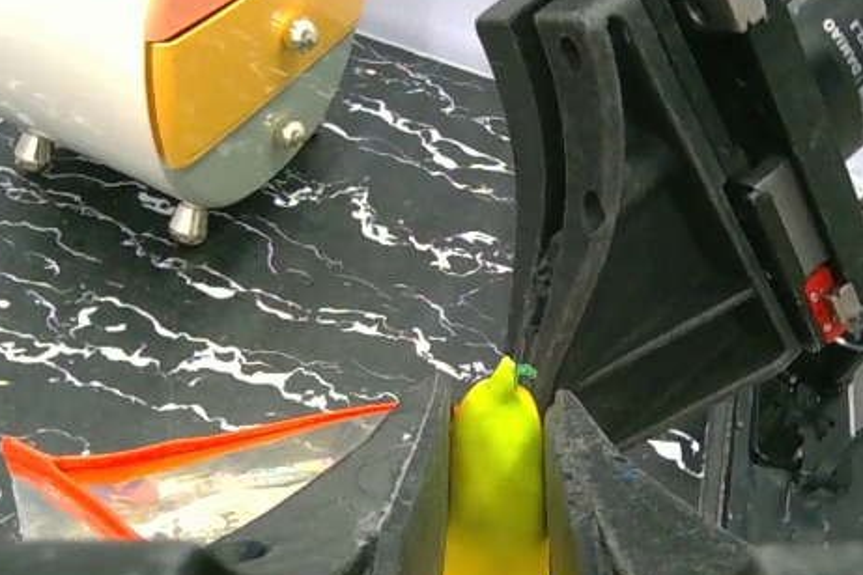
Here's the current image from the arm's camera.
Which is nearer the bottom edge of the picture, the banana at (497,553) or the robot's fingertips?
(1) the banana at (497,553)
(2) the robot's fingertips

1

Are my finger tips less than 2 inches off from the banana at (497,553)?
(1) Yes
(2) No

1

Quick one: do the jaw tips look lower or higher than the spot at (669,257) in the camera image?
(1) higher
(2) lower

2

